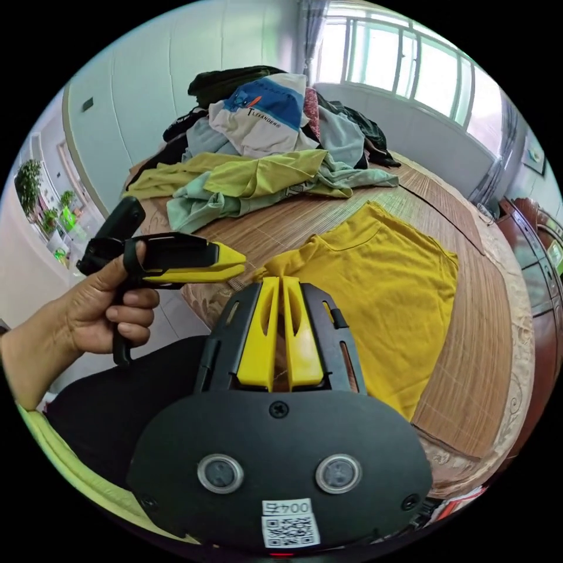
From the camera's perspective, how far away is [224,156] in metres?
0.406

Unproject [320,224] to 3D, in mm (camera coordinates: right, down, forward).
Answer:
(94, -147, 378)

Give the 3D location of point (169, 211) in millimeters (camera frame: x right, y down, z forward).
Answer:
(-281, -183, 329)

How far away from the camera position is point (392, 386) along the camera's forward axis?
17.8 cm

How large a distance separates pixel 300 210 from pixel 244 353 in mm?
409

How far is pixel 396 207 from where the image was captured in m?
0.463

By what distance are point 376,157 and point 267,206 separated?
846mm

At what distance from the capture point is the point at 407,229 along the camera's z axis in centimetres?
36.0

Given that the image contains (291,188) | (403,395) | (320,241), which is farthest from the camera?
(291,188)

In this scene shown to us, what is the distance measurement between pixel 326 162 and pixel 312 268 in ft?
1.219

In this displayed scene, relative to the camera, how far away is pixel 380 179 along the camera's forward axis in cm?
50.7

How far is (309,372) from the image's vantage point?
62 millimetres

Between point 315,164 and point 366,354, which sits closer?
point 366,354

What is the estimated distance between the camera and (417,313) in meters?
0.240

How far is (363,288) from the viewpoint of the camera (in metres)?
0.256

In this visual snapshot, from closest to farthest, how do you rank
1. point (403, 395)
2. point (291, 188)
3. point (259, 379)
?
point (259, 379), point (403, 395), point (291, 188)

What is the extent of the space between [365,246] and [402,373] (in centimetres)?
24.5

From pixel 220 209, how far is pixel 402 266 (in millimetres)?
418

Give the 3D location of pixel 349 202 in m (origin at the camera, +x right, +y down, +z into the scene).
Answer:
(0.210, -0.254, 0.446)

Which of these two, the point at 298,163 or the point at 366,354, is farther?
the point at 298,163

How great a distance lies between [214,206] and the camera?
0.318 m

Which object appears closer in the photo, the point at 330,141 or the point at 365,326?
the point at 365,326

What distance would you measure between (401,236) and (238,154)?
2.044 ft
